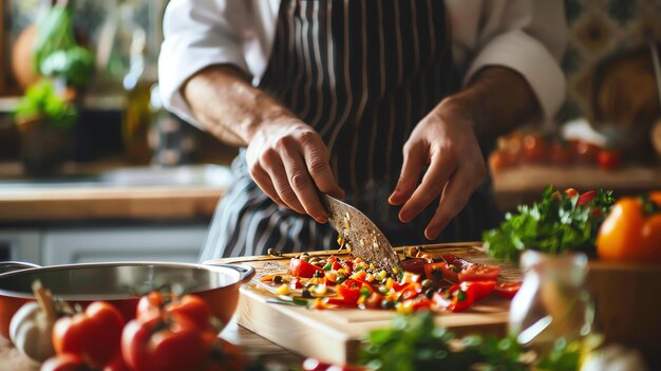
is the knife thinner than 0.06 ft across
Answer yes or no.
No

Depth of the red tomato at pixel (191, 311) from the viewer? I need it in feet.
4.2 ft

